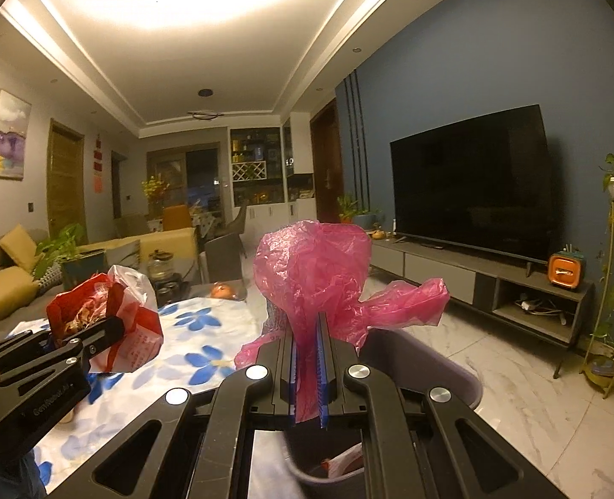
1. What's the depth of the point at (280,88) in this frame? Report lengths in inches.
141.0 inches, roughly.
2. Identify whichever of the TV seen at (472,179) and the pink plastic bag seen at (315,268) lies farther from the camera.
Looks like the TV.
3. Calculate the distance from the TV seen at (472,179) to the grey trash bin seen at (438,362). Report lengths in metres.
Just about 1.497 metres.
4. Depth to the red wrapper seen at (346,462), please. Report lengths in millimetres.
Estimated at 327 millimetres.
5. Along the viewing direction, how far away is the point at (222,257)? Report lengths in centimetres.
About 213.8 centimetres from the camera.
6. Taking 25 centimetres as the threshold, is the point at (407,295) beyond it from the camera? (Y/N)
N.
